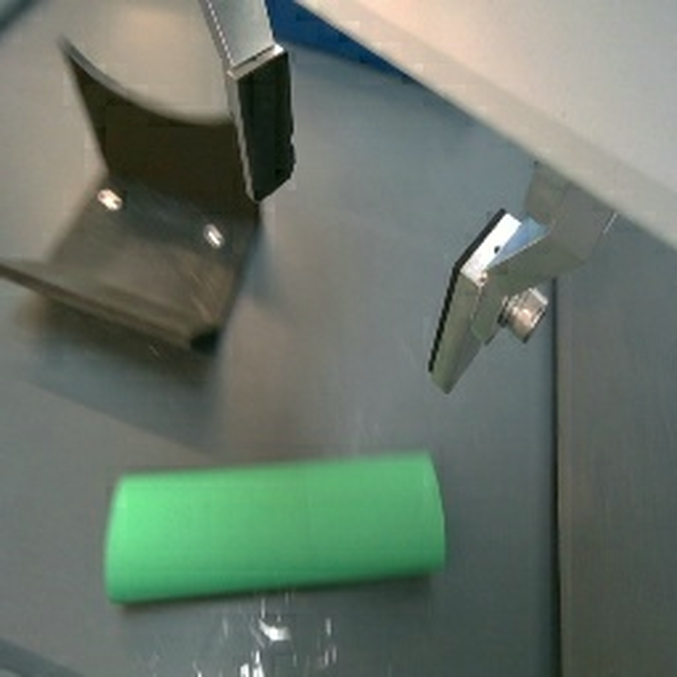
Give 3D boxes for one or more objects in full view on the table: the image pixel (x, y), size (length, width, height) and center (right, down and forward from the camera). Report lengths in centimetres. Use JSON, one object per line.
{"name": "green cylinder", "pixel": [313, 522], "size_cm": [14.9, 4.1, 3.0], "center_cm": [-2.7, 6.9, 19.7]}

